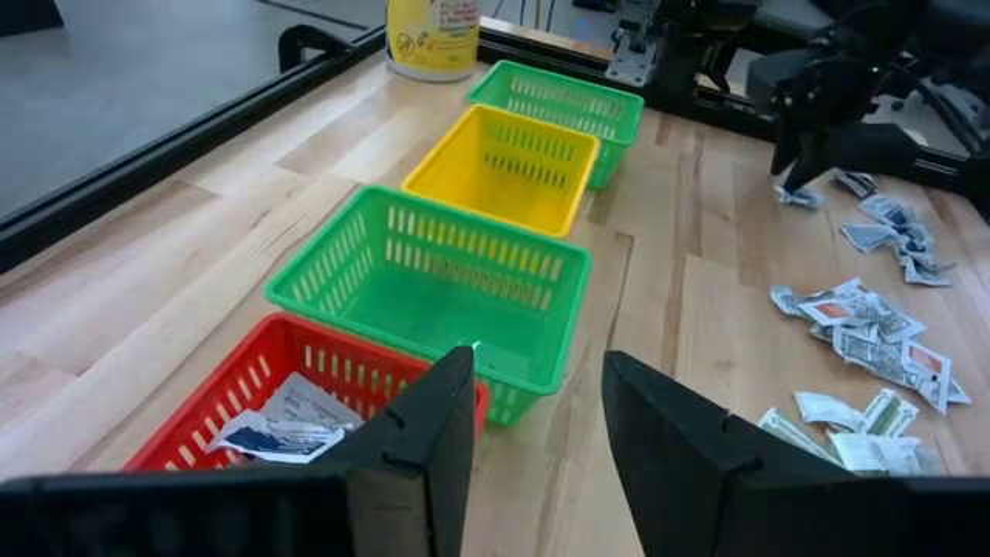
Quick sanity check: is the red slotted plastic bin seen at <362, 372> closer than 70 mm to the end effector tips? Answer yes or no.
=> no
